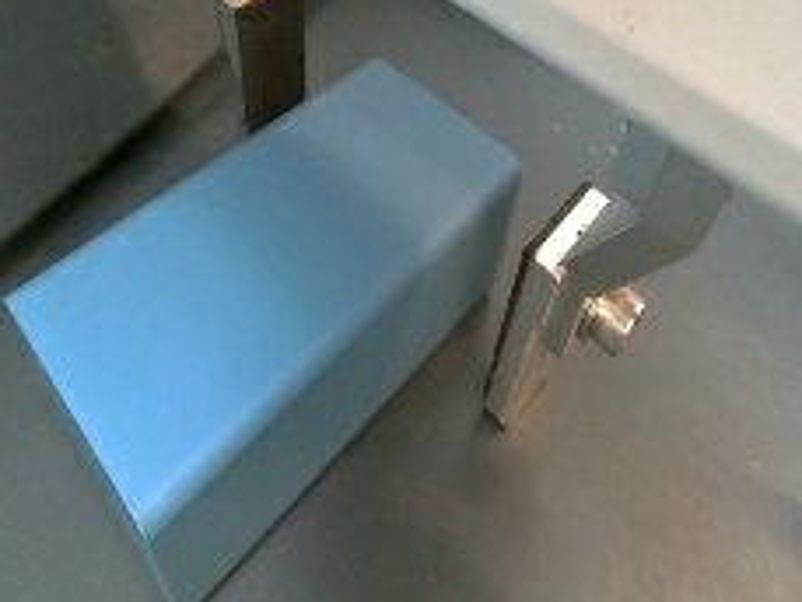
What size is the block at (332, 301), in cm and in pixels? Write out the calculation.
Physical size ≈ 9.7 cm
Edge pixels: (96, 459), (515, 179)
Apparent size = √((515 - 96)² + (459 - 179)²) = 504 px
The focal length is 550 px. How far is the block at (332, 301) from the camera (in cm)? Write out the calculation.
Depth = focal length × physical size / apparent size = 550 × 9.7 / 504 = 10.6 cm
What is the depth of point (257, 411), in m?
0.092
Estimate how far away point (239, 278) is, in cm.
10.4
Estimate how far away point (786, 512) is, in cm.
12.0
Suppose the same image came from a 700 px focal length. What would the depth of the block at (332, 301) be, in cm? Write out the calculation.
Depth = focal length × physical size / apparent size = 700 × 9.7 / 504 = 13.5 cm
